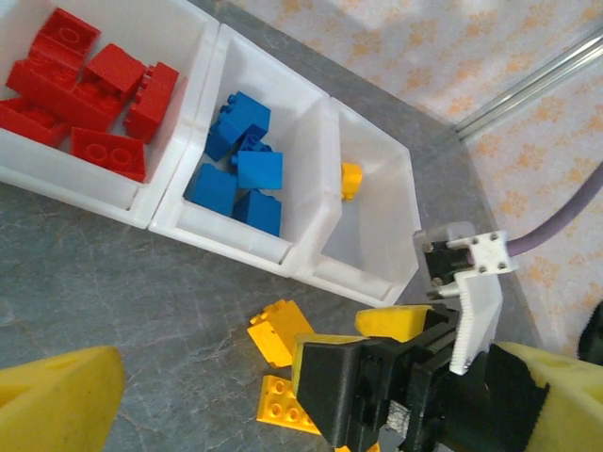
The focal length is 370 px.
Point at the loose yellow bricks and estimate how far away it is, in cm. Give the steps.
Position in the image: (276, 331)
Edge pixels: (259, 349), (305, 318)
Apparent size = √((305 - 259)² + (349 - 318)²) = 55 px
Actual size ≈ 4.4 cm
Depth = focal length · actual size / apparent size = 370 · 4.4 / 55 = 29.6 cm
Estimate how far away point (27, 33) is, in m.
0.245
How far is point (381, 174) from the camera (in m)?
0.432
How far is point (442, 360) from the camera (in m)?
0.188
